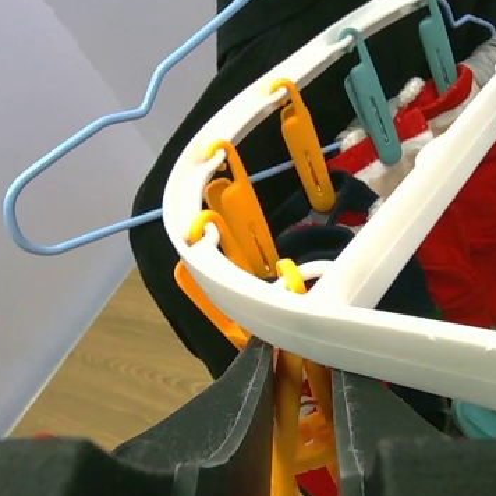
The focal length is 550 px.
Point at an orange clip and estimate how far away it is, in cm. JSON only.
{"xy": [298, 130], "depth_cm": 26.8}
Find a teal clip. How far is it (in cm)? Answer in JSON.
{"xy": [362, 82], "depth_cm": 30.0}
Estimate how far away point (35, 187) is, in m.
0.80
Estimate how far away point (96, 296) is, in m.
0.90
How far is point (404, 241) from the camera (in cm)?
14.8
